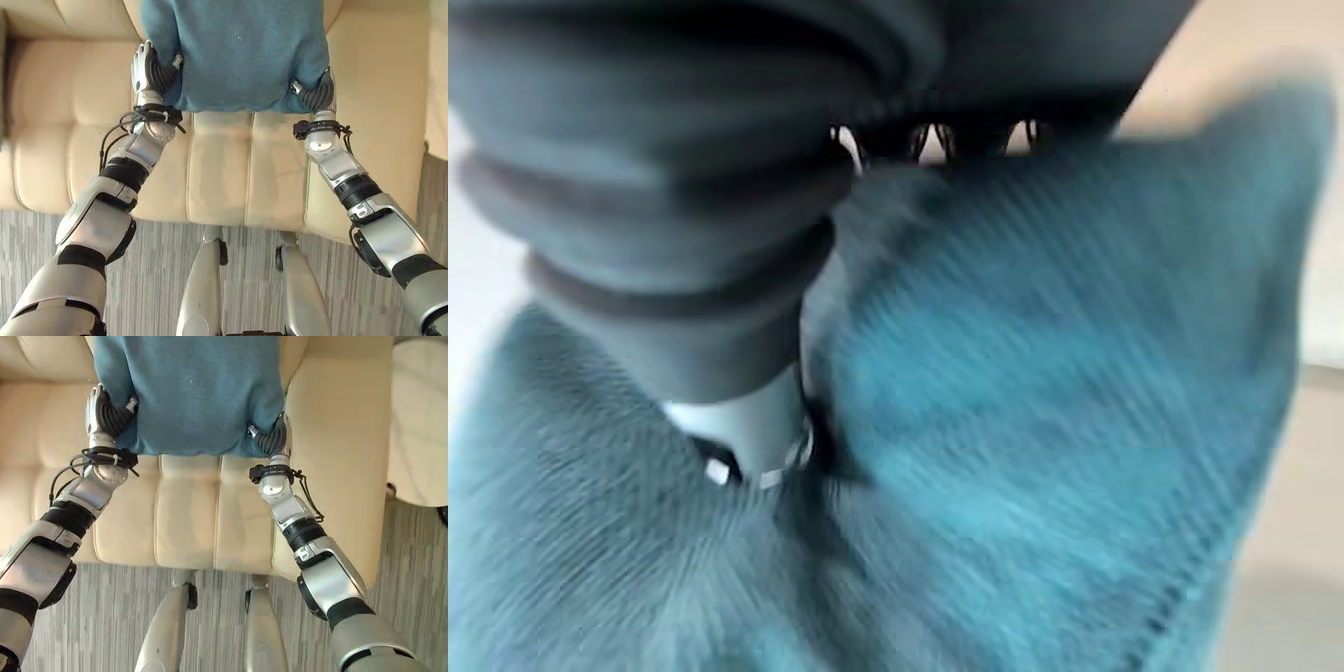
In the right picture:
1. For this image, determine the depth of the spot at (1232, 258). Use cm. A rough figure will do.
Approx. 8 centimeters
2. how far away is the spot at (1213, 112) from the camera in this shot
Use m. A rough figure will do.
Approx. 0.09 meters
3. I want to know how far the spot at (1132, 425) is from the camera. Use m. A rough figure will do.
Approx. 0.08 meters
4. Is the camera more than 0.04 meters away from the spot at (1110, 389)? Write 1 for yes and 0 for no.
1
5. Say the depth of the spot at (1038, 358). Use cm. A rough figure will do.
Approx. 9 centimeters
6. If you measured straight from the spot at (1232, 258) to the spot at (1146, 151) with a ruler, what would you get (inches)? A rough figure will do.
Approx. 1 inch
